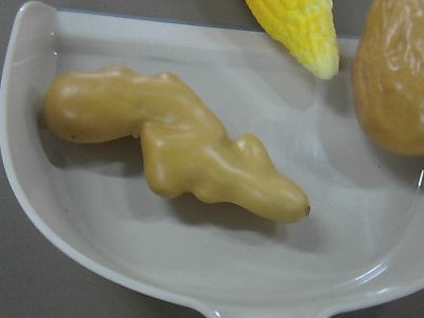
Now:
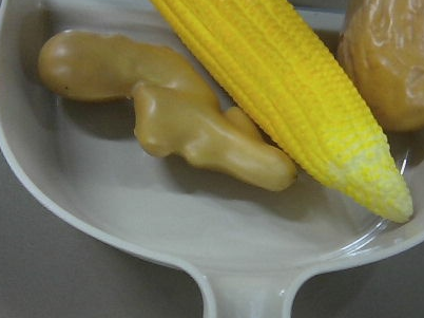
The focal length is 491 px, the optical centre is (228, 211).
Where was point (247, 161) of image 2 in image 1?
[257, 192]
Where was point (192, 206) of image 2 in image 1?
[202, 237]
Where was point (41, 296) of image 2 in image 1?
out of view
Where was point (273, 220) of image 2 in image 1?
[284, 250]
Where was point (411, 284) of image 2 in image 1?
out of view
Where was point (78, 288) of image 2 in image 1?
out of view
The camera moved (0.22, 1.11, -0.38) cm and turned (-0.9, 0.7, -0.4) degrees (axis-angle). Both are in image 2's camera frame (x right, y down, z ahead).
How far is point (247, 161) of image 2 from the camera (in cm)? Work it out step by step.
Match in image 1: (257, 192)
Lens distortion: small
With the camera's turn undone = (257, 192) rotated by (0.9, -0.7, 0.4) degrees = (251, 184)
Shift in y = 184 - 161 = 23 px
Pixels from centre = 184 - 211 = -27 px
Depth = (focal length · move down - pixels from centre · move ahead) / shift = (491 · 1.11 - (-27) · (-0.38)) / 23 = (545.01 - 10.26) / 23 = 534.75 / 23 = 23.2 cm
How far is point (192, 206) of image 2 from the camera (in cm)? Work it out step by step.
Match in image 1: (202, 237)
Lens distortion: small
With the camera's turn undone = (202, 237) rotated by (0.9, -0.7, 0.4) degrees = (196, 229)
Shift in y = 229 - 206 = 23 px
Pixels from centre = 229 - 211 = 18 px
Depth = (focal length · move down - pixels from centre · move ahead) / shift = (491 · 1.11 - 18 · (-0.38)) / 23 = (545.01 - (-6.84)) / 23 = 551.85 / 23 = 24.0 cm
